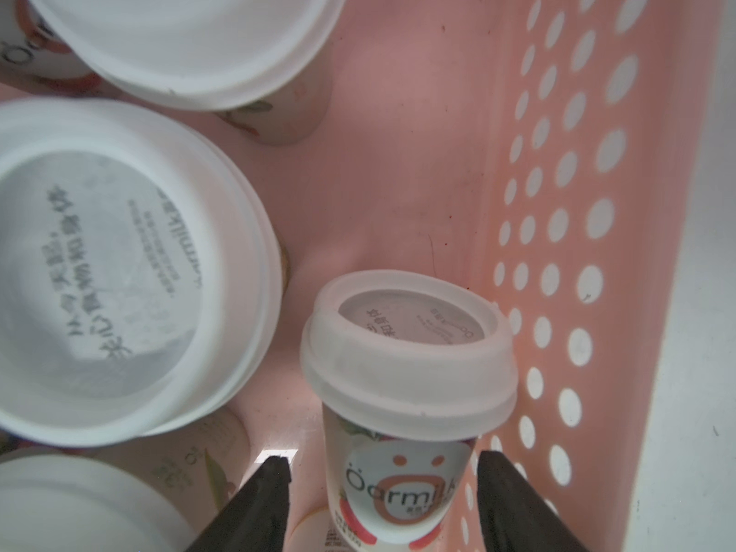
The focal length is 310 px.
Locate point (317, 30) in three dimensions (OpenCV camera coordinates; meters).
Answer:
(-0.011, -0.050, 0.069)

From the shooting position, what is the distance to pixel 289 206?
0.140 meters

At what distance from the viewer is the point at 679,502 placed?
0.528ft

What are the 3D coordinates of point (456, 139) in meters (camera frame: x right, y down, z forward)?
(0.040, -0.057, 0.142)

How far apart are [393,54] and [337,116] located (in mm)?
35

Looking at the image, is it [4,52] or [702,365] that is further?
[702,365]

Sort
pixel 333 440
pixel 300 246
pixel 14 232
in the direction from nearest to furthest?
pixel 14 232 → pixel 333 440 → pixel 300 246

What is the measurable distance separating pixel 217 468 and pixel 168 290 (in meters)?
0.076

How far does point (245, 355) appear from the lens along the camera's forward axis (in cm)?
7.2

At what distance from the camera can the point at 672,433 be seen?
0.519 feet

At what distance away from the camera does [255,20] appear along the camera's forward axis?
0.207ft

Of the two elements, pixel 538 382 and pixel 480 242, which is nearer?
pixel 538 382

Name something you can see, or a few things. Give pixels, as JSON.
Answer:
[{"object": "salmon-pink basket", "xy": [569, 238]}]

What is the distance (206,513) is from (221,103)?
105mm

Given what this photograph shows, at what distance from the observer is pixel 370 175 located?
0.141m

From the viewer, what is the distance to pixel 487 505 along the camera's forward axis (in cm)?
7.9

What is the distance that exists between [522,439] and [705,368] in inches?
5.18

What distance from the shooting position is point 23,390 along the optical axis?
6.4 cm
